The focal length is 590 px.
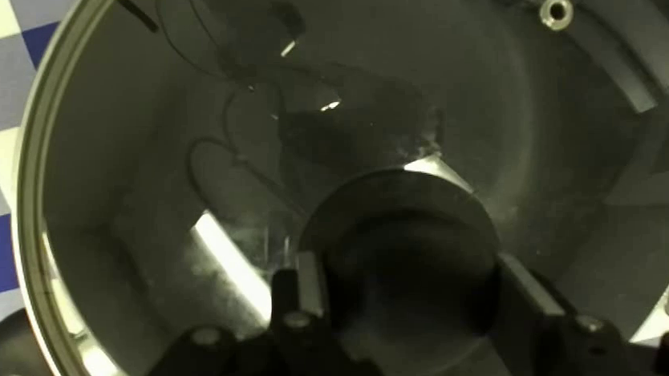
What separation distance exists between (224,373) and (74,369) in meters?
0.126

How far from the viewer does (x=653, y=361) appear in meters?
0.124

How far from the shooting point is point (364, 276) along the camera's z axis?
6.03 inches

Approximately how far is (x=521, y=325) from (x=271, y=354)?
6.3 cm

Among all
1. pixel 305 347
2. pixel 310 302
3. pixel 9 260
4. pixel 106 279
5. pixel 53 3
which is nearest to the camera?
pixel 305 347

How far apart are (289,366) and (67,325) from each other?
13.1 cm

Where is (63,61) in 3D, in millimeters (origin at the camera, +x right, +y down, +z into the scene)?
(-89, -42, 191)

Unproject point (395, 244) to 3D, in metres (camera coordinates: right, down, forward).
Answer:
(0.016, 0.015, 0.154)

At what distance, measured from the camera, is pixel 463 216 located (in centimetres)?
16.5

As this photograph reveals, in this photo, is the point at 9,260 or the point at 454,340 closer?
the point at 454,340

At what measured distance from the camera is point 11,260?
0.315m

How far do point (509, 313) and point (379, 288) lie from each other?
33 mm

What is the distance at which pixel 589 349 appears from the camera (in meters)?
0.117

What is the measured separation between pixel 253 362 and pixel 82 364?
0.121 metres

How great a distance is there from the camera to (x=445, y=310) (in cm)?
15.5

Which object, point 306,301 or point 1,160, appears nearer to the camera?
point 306,301

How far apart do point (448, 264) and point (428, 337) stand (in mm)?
20

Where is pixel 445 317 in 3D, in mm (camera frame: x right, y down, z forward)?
(29, 34, 155)

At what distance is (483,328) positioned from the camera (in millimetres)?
159

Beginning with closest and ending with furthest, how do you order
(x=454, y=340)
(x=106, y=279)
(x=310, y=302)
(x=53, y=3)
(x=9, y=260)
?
(x=310, y=302) < (x=454, y=340) < (x=106, y=279) < (x=53, y=3) < (x=9, y=260)

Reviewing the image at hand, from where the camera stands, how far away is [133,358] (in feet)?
0.689

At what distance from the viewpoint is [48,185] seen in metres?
0.199
